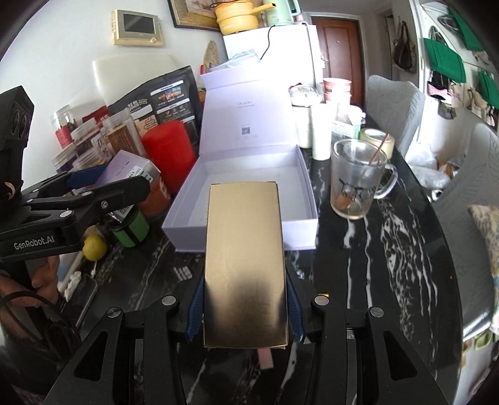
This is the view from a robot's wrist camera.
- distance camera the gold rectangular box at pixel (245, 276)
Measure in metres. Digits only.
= 0.099
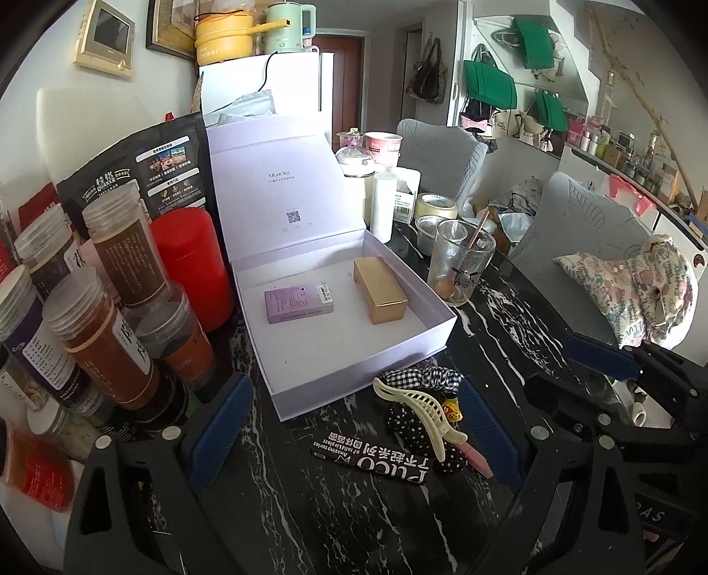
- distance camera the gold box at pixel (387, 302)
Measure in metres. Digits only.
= 0.337
